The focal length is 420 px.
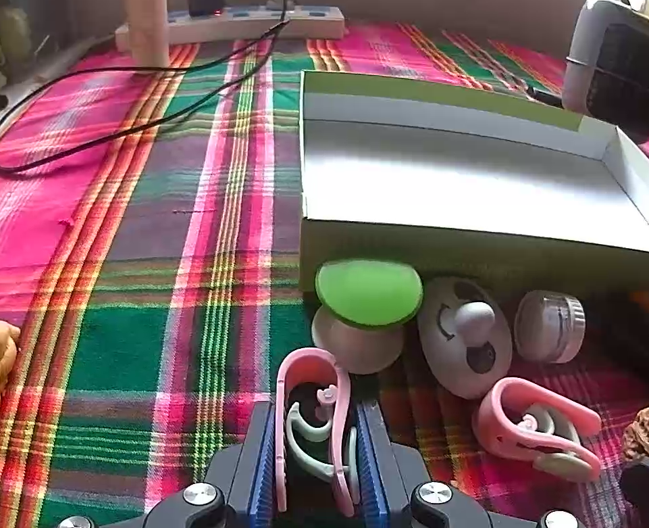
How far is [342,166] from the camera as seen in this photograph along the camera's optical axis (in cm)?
22.2

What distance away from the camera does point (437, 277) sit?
14.7 cm

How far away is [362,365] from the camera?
0.440 ft

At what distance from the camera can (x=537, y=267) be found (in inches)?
5.97

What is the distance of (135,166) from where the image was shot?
21.9 centimetres

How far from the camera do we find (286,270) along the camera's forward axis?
0.555 feet

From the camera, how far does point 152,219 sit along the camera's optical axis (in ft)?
0.62

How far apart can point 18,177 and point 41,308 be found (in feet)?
0.42

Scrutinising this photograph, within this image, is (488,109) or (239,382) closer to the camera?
(239,382)

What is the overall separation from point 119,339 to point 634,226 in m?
0.30

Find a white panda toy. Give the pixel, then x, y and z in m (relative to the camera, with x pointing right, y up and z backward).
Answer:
[464, 339], at (0.045, -0.024, -0.128)

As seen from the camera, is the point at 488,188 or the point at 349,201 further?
the point at 488,188

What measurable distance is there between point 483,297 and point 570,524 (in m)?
0.09

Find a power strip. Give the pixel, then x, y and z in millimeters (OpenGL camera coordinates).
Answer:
(248, 26), at (-79, 257, -392)

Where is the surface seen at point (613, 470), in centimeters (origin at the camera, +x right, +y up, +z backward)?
(11.0, -7.4, -11.4)

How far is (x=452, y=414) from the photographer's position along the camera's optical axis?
13.0 centimetres

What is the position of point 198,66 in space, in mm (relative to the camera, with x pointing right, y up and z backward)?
(-109, 177, -328)

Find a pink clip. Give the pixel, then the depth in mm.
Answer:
[315,422], 117 mm

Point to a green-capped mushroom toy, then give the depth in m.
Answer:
(364, 296), 0.125 m

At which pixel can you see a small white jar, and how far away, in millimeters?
(550,319), 133 millimeters
